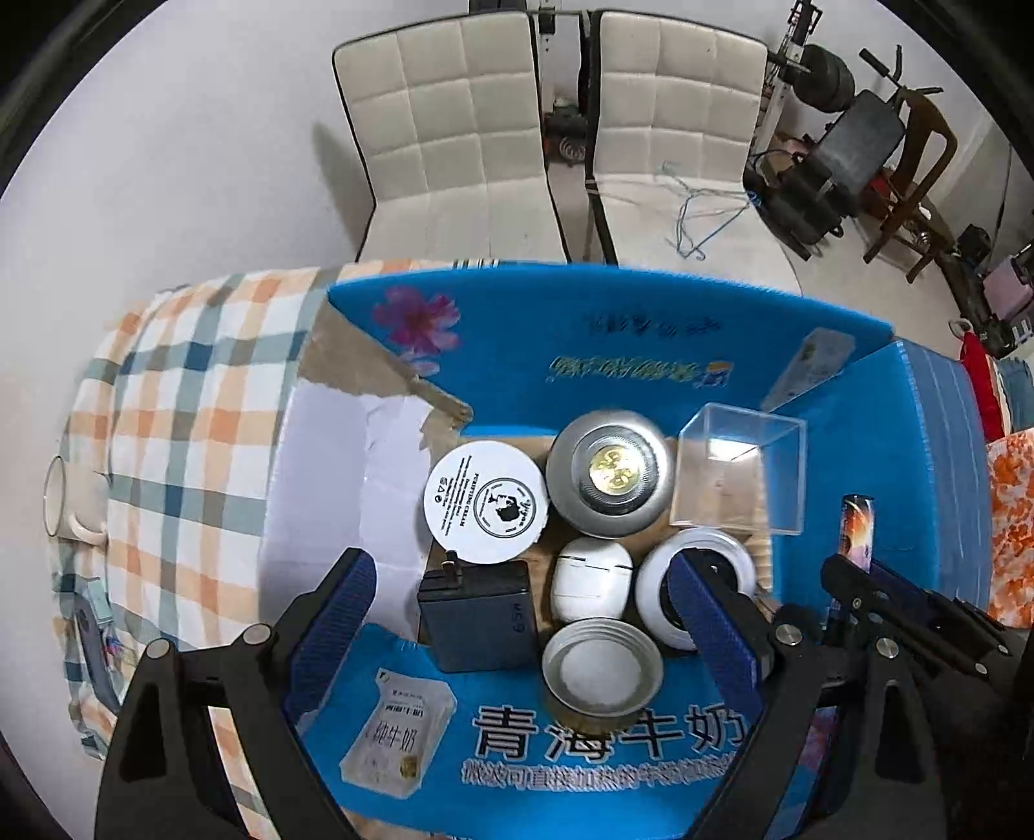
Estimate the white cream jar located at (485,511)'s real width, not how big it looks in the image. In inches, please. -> ~2.6 inches.
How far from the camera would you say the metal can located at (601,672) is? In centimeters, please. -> ~17.2 centimeters.
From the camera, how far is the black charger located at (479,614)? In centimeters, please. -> ~18.1 centimeters.
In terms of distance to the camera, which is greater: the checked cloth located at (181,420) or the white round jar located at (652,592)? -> The checked cloth.
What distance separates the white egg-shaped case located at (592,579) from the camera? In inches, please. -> ~8.2 inches.
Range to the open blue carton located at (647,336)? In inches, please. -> ~7.4 inches.
